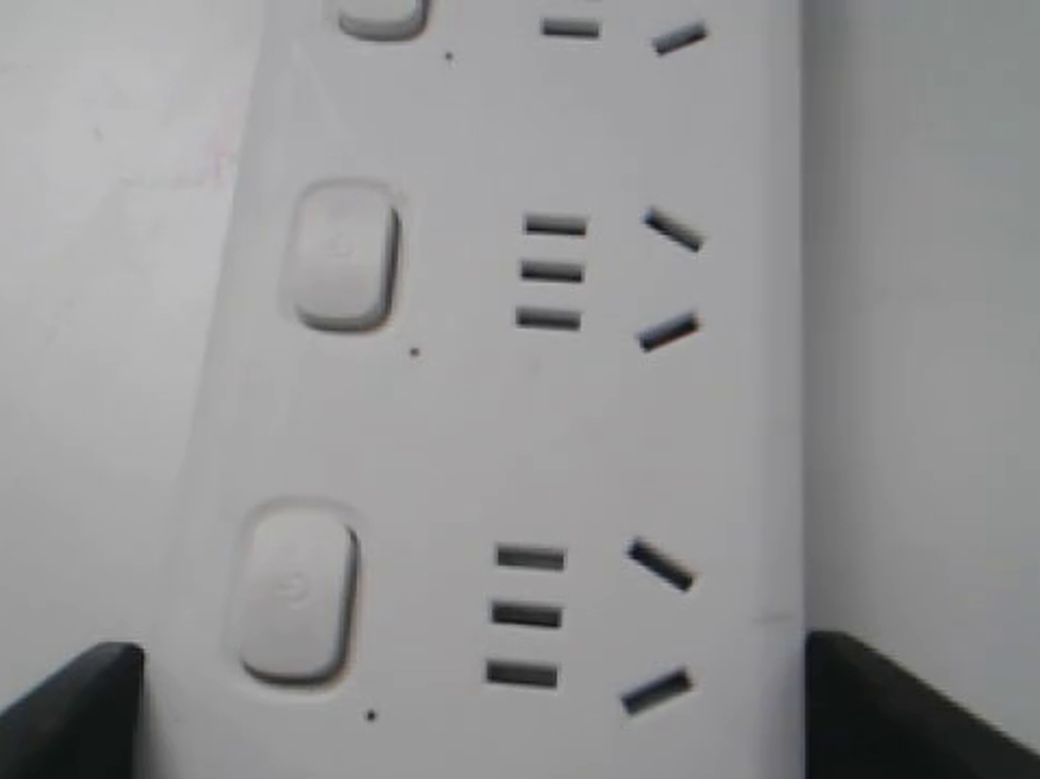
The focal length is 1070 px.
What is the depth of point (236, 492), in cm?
10.9
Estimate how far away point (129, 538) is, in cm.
14.5
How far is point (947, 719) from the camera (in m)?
0.10
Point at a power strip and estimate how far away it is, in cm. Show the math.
Pixel: (475, 664)
Endpoints: (188, 476), (799, 476)
Size in the image = 799 - 188 = 611 px
Actual size ≈ 6.3 cm
Distance = focal length × actual size / size in the image = 1070 × 6.3 / 611 = 11.0 cm
